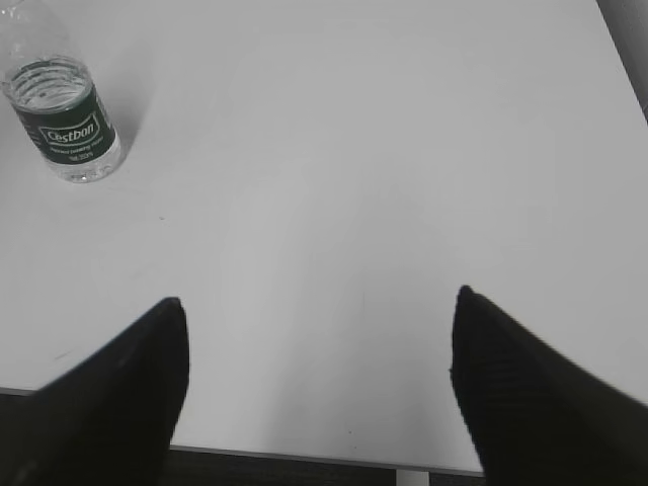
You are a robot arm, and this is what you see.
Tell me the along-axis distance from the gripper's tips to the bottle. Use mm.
264
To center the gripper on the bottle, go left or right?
left
